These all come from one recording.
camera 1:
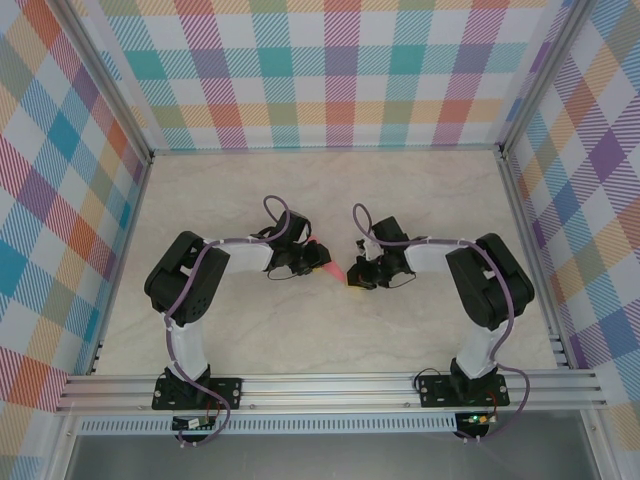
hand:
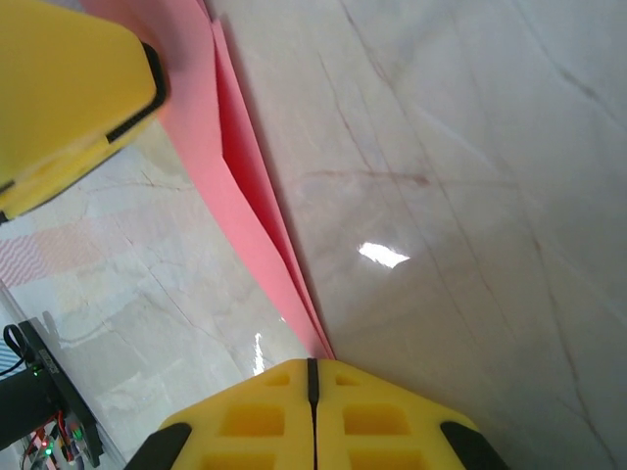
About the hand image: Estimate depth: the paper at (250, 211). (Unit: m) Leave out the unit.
0.093
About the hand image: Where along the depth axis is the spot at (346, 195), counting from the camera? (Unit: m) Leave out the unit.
0.074
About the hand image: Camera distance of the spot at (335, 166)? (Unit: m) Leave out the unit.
0.073
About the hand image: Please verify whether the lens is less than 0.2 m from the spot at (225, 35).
yes
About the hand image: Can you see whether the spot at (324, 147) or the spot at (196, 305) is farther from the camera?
spot at (196, 305)
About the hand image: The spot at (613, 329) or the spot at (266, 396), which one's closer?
spot at (613, 329)
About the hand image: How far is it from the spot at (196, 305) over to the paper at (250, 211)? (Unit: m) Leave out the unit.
0.055
